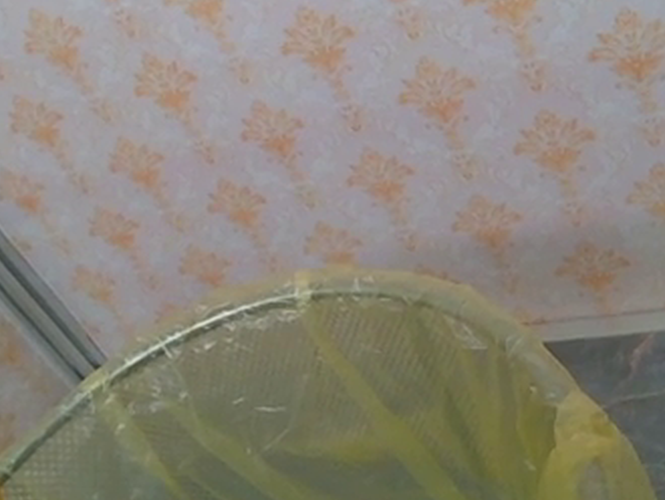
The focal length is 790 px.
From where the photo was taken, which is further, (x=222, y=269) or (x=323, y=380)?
(x=222, y=269)

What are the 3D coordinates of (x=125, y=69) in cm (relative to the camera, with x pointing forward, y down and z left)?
(64.0, -14.5, 16.5)

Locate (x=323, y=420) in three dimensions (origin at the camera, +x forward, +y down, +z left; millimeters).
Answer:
(374, 79, 4)

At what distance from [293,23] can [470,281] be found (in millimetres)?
268

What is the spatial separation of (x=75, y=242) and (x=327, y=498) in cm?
49.2

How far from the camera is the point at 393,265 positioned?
2.290 feet

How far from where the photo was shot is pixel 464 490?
0.38 metres

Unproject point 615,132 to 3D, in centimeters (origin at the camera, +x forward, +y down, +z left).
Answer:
(54.7, -8.4, -20.3)

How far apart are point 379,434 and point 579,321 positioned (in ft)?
1.12

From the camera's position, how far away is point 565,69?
0.53 metres

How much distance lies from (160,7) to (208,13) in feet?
0.13

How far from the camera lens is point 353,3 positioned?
0.54 meters

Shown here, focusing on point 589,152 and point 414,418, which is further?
point 589,152

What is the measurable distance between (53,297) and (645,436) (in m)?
0.62

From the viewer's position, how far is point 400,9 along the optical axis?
53.5 cm

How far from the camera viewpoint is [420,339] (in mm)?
320

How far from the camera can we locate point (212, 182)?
695mm

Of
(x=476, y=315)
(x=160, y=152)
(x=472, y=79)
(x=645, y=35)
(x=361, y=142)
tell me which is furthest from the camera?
(x=160, y=152)

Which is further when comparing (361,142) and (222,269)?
(222,269)

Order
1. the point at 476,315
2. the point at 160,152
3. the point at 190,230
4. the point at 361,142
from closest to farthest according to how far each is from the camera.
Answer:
the point at 476,315 < the point at 361,142 < the point at 160,152 < the point at 190,230

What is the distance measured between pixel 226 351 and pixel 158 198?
39.8cm

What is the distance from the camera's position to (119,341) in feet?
2.94

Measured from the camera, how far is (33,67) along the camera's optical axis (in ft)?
2.19
